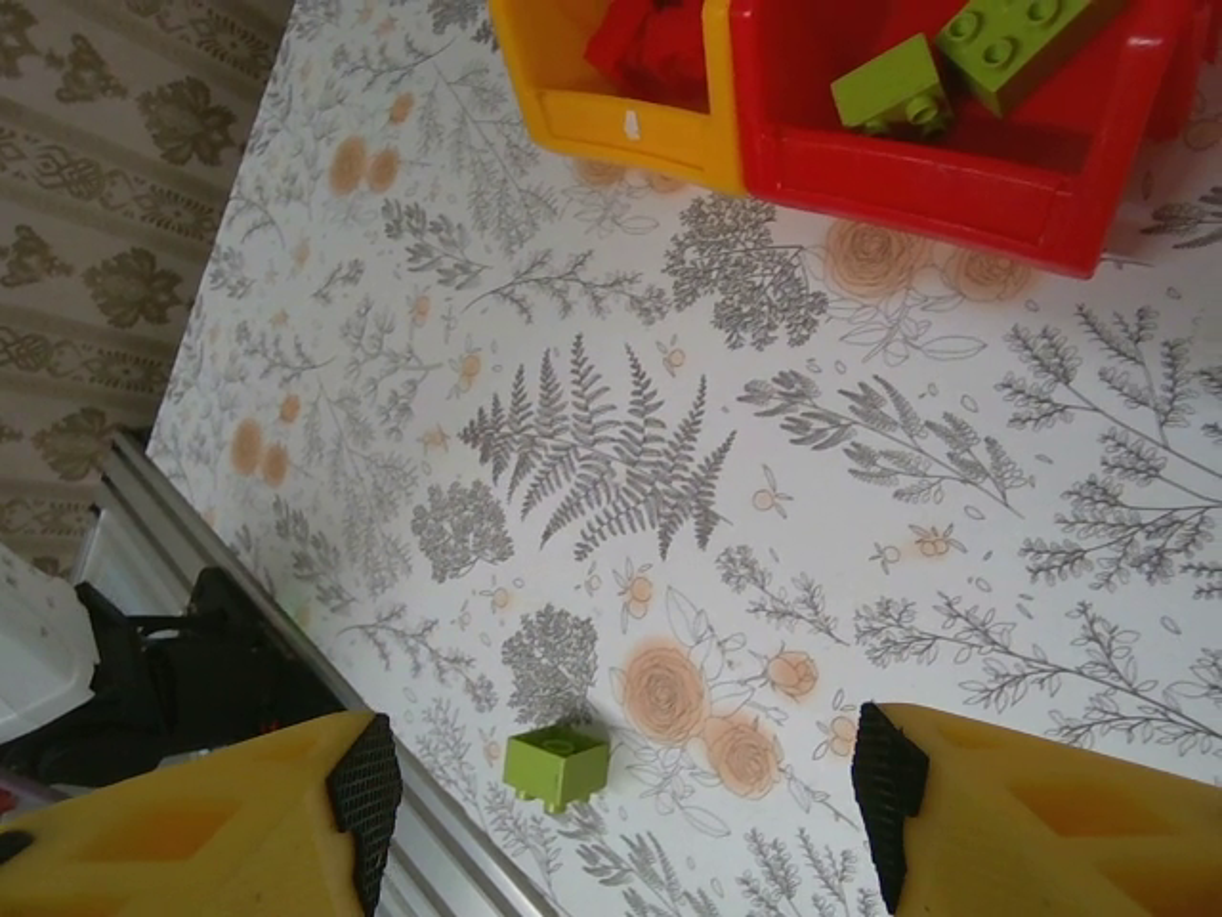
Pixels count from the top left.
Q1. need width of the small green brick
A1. About 43 mm, judging by the image.

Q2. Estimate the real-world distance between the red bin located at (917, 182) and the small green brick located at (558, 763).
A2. My estimate is 245 mm.

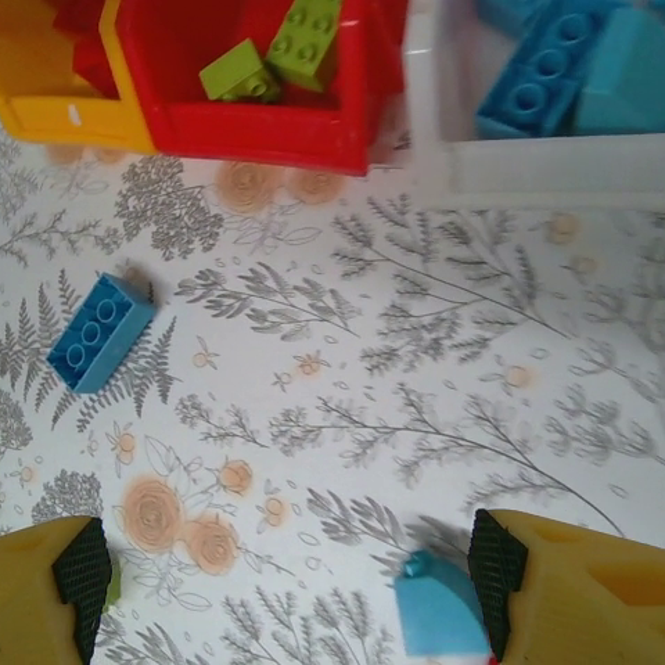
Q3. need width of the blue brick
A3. About 38 mm, judging by the image.

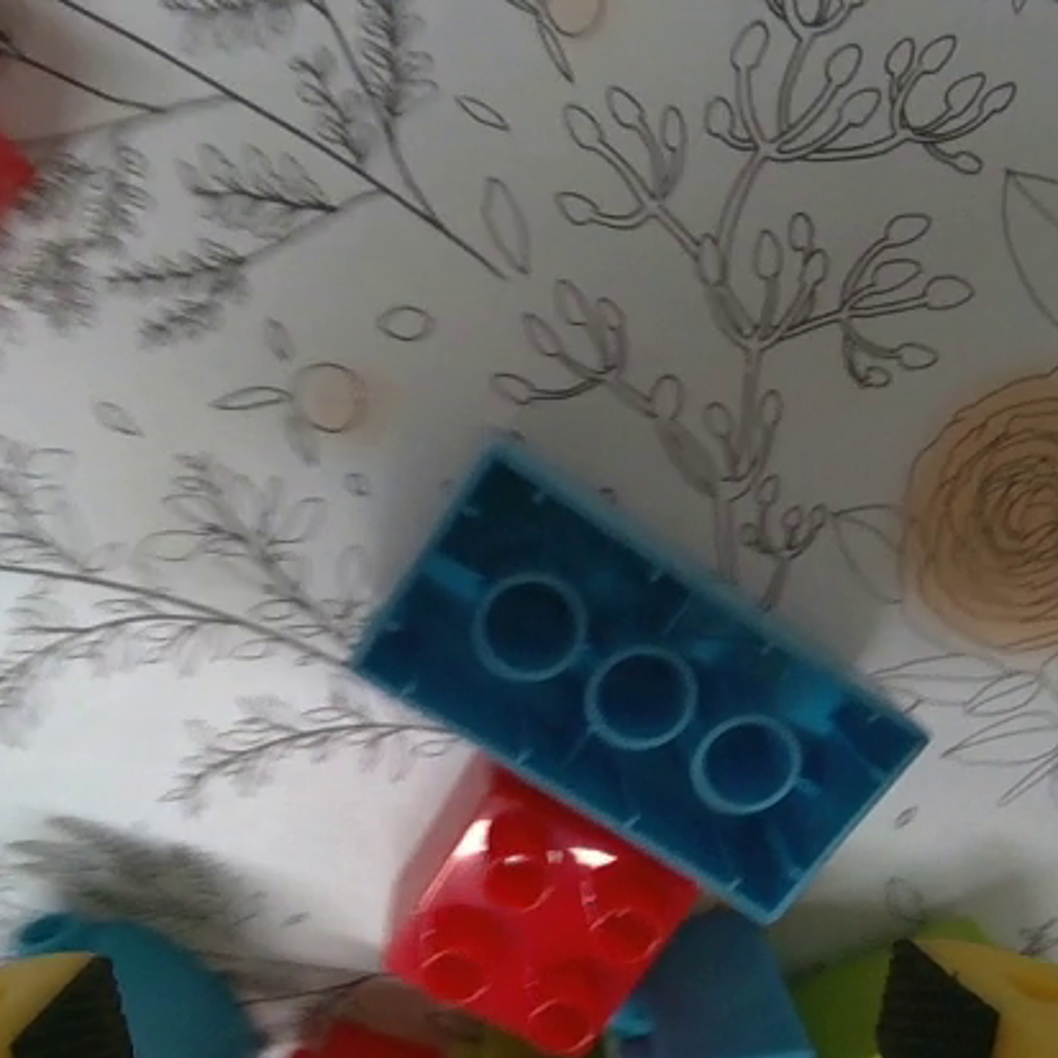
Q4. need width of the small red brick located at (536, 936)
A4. About 31 mm, judging by the image.

